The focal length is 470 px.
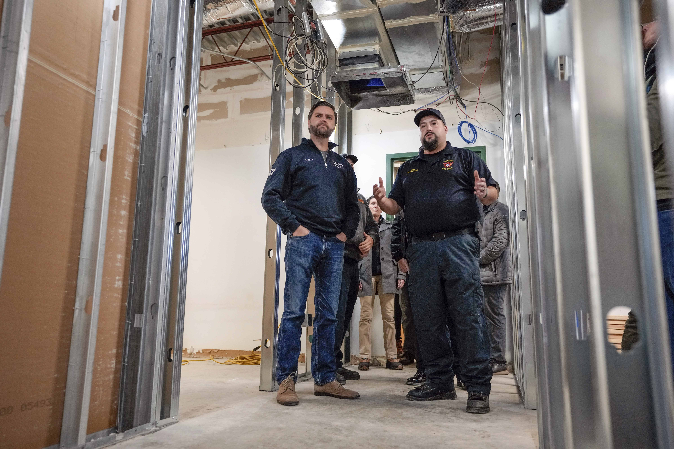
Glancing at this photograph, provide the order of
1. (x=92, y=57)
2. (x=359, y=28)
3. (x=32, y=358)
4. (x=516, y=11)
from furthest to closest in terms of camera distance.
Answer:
(x=359, y=28)
(x=516, y=11)
(x=92, y=57)
(x=32, y=358)

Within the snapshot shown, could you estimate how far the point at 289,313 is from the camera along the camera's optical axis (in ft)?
8.92

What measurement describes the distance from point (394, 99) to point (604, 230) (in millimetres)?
3697

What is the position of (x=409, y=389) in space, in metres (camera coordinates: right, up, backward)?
(0.48, -1.08, -3.07)

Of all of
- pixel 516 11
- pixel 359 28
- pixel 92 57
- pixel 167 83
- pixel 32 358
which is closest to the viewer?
pixel 32 358

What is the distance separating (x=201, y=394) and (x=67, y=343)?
1.31 metres

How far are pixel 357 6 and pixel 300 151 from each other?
3.87ft

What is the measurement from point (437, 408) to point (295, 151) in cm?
168

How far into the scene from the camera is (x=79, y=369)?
5.62ft

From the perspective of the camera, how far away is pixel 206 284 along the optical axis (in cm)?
536

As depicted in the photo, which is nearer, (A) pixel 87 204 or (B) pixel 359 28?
(A) pixel 87 204

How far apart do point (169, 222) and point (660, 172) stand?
6.13 feet

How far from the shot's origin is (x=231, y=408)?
2.44 m

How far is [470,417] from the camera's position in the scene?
2.24 m

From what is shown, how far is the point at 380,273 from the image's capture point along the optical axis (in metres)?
4.38

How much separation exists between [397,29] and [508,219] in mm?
1796

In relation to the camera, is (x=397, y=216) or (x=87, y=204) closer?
(x=87, y=204)

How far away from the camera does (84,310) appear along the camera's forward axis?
5.73 ft

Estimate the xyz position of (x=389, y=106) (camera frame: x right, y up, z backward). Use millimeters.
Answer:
(478, 1068, -4238)

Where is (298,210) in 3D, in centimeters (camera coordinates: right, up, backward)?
(-23, 8, -282)

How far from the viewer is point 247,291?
5.21 m

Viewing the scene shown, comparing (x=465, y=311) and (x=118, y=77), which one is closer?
(x=118, y=77)

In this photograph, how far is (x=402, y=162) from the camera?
200 inches
